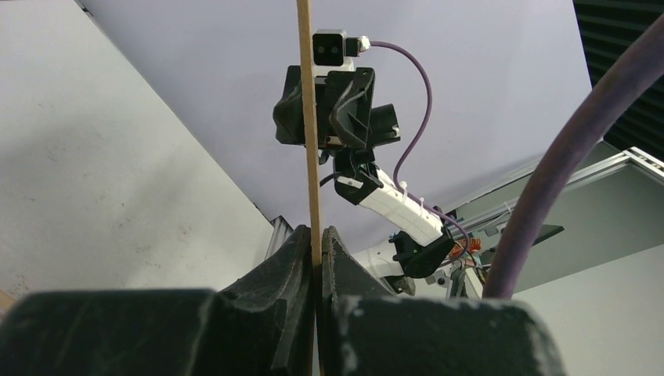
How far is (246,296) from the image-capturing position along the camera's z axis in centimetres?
7.3

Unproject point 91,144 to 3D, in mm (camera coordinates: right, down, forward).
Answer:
(-419, -84, 587)

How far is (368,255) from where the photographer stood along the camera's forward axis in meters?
0.704

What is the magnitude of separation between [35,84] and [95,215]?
0.239 m

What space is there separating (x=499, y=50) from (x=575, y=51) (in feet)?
0.629

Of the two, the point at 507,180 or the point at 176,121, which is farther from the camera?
the point at 507,180

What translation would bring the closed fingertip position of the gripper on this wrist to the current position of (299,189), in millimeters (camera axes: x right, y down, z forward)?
(-85, -24, 848)

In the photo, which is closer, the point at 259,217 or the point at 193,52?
the point at 193,52

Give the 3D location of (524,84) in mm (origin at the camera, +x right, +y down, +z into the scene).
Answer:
(506, -280, 876)

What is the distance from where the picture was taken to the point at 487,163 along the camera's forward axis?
100.0cm

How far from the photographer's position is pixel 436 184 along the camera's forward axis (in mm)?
1033

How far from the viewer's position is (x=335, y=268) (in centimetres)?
9.4

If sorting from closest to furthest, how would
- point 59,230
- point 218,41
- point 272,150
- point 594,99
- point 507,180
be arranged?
point 594,99 < point 59,230 < point 218,41 < point 272,150 < point 507,180

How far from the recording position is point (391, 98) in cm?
87.9

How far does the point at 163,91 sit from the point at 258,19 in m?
0.303

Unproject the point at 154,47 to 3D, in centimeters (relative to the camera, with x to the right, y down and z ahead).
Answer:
(-41.4, -34.2, 79.2)

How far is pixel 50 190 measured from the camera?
0.492 meters

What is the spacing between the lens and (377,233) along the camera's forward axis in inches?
42.74

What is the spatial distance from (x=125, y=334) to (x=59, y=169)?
2.076ft

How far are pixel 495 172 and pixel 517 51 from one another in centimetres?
34.9

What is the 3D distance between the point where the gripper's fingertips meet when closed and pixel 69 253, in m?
0.495

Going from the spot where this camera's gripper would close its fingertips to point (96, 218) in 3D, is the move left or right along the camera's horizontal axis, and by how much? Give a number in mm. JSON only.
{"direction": "left", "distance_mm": 368}

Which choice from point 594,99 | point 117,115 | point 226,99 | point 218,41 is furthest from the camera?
point 226,99

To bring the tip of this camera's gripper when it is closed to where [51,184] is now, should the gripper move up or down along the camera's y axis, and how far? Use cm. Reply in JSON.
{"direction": "up", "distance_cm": 2.9}

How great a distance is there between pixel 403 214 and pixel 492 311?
571mm

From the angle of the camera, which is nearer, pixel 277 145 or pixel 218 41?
pixel 218 41

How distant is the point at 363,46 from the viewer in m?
0.446
